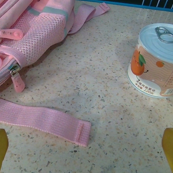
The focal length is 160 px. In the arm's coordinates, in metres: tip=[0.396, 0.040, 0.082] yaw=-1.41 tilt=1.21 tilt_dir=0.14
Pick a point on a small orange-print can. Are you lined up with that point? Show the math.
Small orange-print can: at (169, 59)
Spot straight below the gripper: (80, 167)
Gap right in the image ≈ 0.088 m
Gap up in the image ≈ 0.086 m
Image right, in the arm's axes = (cos(yaw), sin(yaw)) = (cos(-1.41), sin(-1.41)) = (0.160, -0.987)
Image up, in the arm's axes = (-sin(yaw), cos(yaw)) = (0.987, 0.160)
Move = gap right · image right + gap up · image up = 0.088 · (0.160, -0.987) + 0.086 · (0.987, 0.160) = (0.099, -0.073) m
New position = tip + move = (0.396, 0.040) + (0.099, -0.073) = (0.495, -0.033) m
Length of the move = √(0.099² + (-0.073)²) = 0.123 m
Lined up (within 0.02 m)? 0.123 ≥ 0.02, so no
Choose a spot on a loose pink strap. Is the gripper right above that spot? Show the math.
Loose pink strap: at (34, 119)
Spot straight below the gripper: (80, 167)
Gap right in the image ≈ -0.051 m
Gap up in the image ≈ 0.044 m
Image right, in the arm's axes = (cos(yaw), sin(yaw)) = (cos(-1.41), sin(-1.41)) = (0.160, -0.987)
Image up, in the arm's axes = (-sin(yaw), cos(yaw)) = (0.987, 0.160)
Move = gap right · image right + gap up · image up = -0.051 · (0.160, -0.987) + 0.044 · (0.987, 0.160) = (0.035, 0.057) m
New position = tip + move = (0.396, 0.040) + (0.035, 0.057) = (0.431, 0.097) m
Length of the move = √(0.035² + 0.057²) = 0.067 m
Lined up (within 0.02 m)? 0.067 ≥ 0.02, so no
